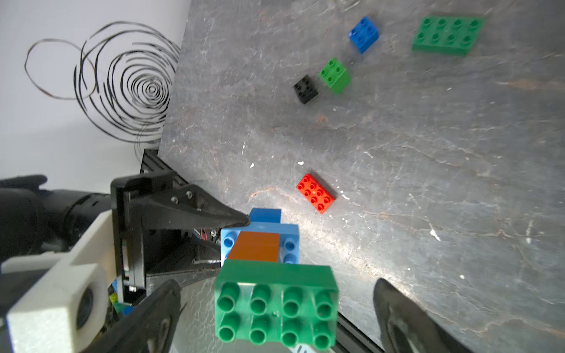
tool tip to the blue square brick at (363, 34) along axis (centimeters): 29.1
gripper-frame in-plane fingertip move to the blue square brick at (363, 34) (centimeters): right 12.8; up 13.2
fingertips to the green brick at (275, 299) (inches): 0.4
